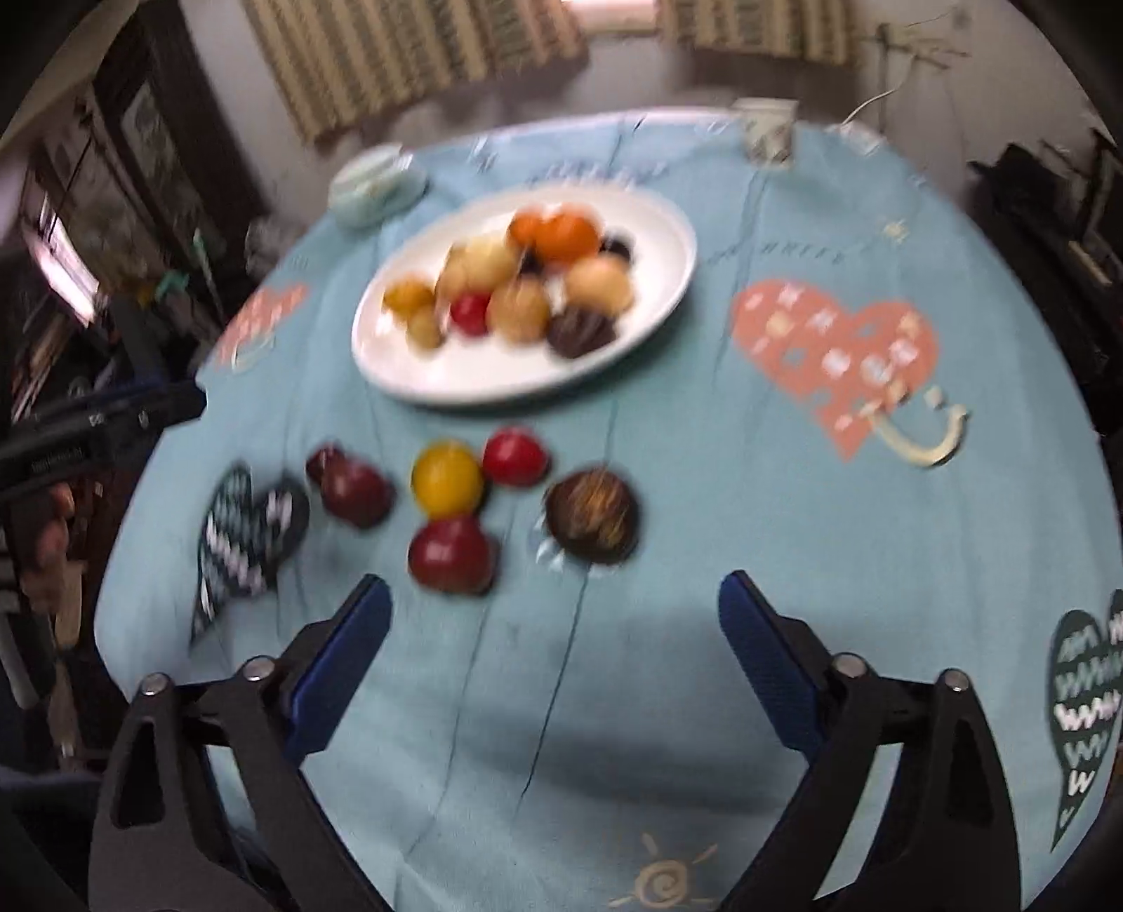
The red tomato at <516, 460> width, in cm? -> 3.2
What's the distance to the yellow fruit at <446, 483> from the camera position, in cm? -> 20.0
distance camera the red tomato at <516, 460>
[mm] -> 208
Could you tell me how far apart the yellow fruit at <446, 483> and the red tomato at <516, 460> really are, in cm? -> 3.6
